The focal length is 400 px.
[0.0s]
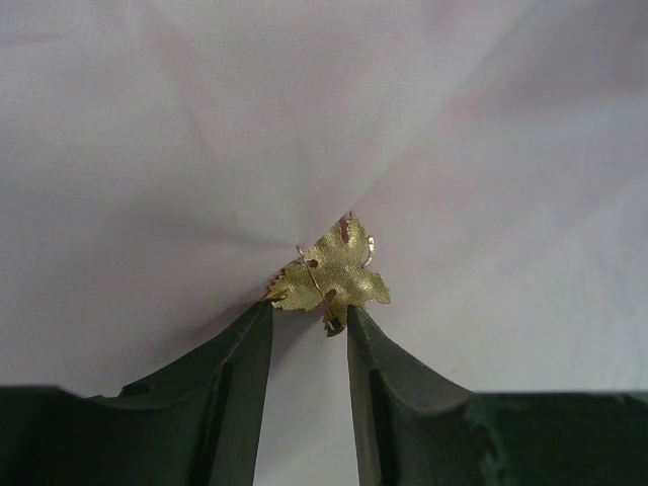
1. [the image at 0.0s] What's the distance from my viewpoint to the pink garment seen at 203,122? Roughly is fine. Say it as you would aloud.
Thirteen centimetres
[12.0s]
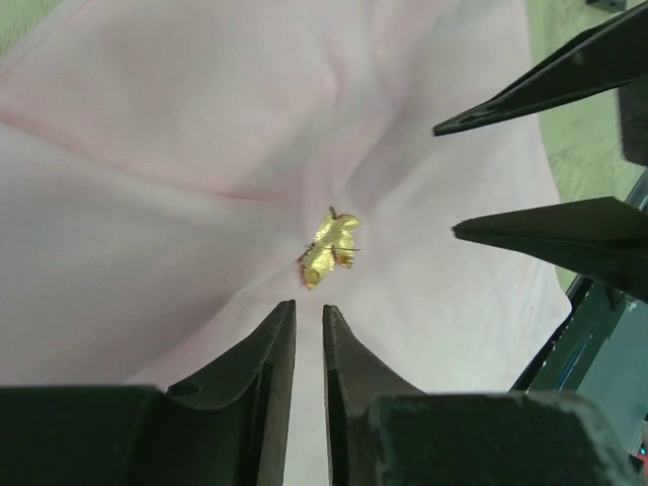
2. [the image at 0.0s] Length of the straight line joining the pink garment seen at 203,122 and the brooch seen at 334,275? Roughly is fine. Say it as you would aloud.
Seven centimetres
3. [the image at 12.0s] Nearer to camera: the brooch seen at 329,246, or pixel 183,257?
Pixel 183,257
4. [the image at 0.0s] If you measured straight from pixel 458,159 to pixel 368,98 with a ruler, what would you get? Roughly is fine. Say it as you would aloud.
Five centimetres
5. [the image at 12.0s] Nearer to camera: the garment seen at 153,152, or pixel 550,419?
Pixel 550,419
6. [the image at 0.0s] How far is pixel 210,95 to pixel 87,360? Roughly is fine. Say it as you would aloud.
Ten centimetres
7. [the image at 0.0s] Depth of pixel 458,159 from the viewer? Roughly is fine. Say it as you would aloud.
Seventeen centimetres
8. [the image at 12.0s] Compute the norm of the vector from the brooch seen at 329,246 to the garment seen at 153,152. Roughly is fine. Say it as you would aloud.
Ten centimetres
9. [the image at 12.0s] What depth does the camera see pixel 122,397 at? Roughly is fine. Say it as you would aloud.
Three centimetres
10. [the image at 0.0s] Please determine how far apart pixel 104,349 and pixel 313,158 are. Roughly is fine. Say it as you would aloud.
Ten centimetres
